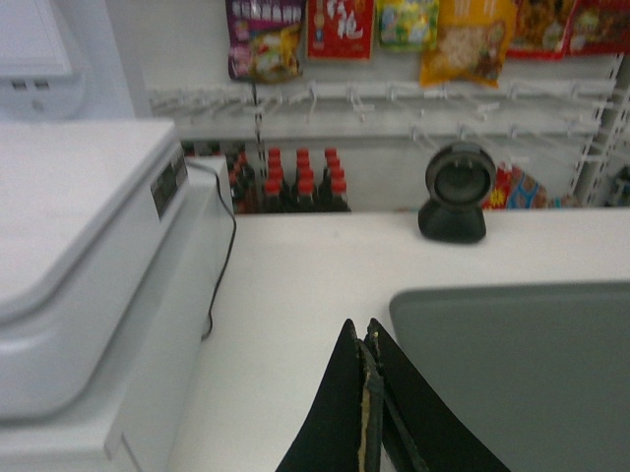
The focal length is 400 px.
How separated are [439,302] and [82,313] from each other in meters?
0.353

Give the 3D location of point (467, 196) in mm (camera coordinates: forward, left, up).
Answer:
(536, -193, 66)

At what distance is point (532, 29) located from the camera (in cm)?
85.8

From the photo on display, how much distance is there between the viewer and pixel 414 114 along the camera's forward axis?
3.182 ft

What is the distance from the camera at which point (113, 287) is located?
0.243m

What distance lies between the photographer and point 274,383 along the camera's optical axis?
363 mm

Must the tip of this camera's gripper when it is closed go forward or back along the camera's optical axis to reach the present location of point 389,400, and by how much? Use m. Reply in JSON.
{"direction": "back", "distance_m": 0.024}

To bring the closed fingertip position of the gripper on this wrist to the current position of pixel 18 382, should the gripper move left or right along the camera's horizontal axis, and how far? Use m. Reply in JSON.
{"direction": "left", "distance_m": 0.152}

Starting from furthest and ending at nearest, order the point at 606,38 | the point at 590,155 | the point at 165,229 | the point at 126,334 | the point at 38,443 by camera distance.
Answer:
the point at 590,155 → the point at 606,38 → the point at 165,229 → the point at 126,334 → the point at 38,443

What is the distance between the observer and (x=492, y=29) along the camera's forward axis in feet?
2.748

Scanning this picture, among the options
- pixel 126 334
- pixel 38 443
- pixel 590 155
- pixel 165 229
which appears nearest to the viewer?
pixel 38 443

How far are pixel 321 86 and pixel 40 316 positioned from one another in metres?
0.845

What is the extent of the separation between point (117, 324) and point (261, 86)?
2.493ft

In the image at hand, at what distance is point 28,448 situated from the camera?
0.202 meters

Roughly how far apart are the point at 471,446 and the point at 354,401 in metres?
0.020

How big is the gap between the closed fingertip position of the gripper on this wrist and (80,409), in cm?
19.5

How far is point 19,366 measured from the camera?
0.603 feet

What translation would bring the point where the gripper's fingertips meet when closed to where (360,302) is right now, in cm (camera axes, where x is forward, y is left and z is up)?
(35.6, -3.3, -4.3)

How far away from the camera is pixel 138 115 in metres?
0.483

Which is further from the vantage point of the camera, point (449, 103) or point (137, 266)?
point (449, 103)

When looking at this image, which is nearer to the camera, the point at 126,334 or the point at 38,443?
the point at 38,443

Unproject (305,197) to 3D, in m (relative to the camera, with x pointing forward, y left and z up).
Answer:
(0.803, 0.037, 0.096)

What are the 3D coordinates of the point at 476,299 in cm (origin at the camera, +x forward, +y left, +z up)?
(45.1, -17.3, -6.2)

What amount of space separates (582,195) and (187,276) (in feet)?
3.828

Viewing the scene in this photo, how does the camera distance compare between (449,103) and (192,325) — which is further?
(449,103)

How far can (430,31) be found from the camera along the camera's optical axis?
2.761ft

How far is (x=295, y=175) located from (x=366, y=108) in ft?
0.767
